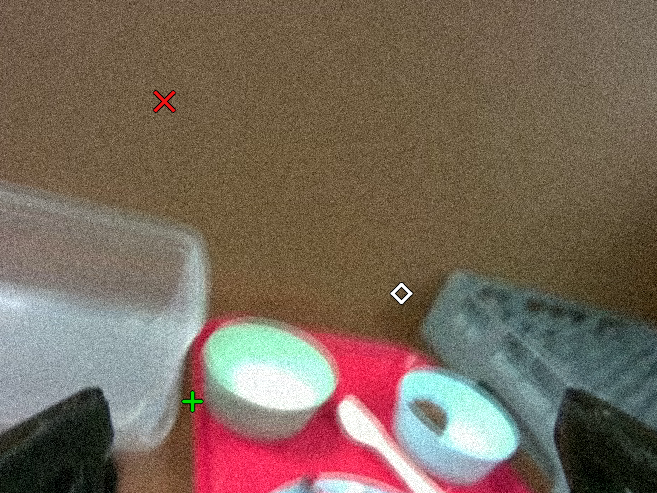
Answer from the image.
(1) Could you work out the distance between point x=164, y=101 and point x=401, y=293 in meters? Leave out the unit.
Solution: 0.430
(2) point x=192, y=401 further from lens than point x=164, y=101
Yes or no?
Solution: no
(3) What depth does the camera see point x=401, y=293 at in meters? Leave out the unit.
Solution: 0.717
